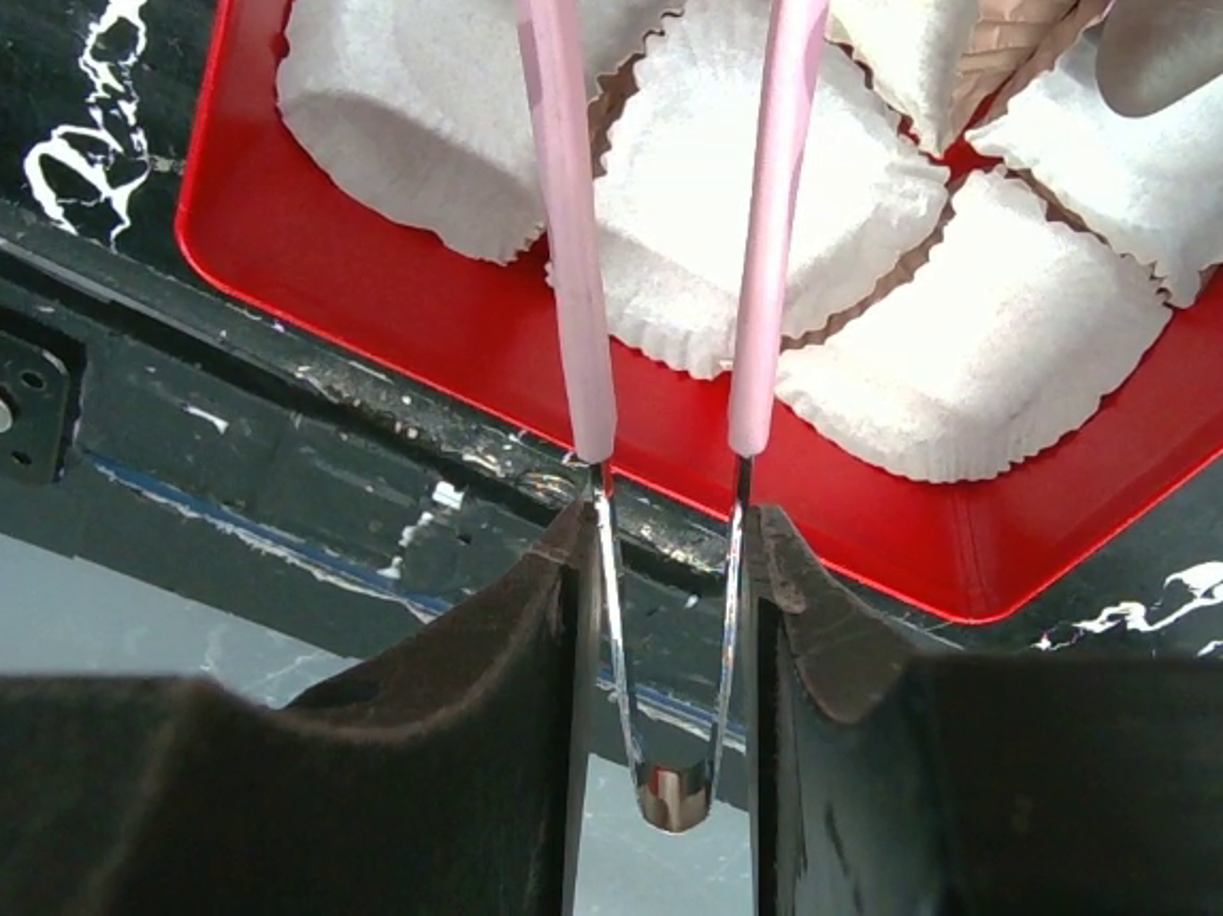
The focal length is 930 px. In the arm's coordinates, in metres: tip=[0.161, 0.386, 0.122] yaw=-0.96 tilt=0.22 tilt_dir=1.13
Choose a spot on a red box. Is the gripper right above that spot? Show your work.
Red box: at (961, 548)
Spot straight below the gripper: (728, 235)
Offset right in the image ≈ 0.064 m
Offset up in the image ≈ -0.071 m
Image right, in the arm's axes = (cos(yaw), sin(yaw)) = (cos(-0.96), sin(-0.96)) = (0.574, -0.819)
Image up, in the arm's axes = (-sin(yaw), cos(yaw)) = (0.819, 0.574)
Move = offset right × image right + offset up × image up = 0.064 × (0.574, -0.819) + (-0.071) × (0.819, 0.574) = (-0.021, -0.093) m
Target = tip + move = (0.161, 0.386) + (-0.021, -0.093) = (0.140, 0.293) m
Length of the move = √((-0.021)² + (-0.093)²) = 0.095 m
Lined up (within 0.02 m)? 0.095 ≥ 0.02, so no
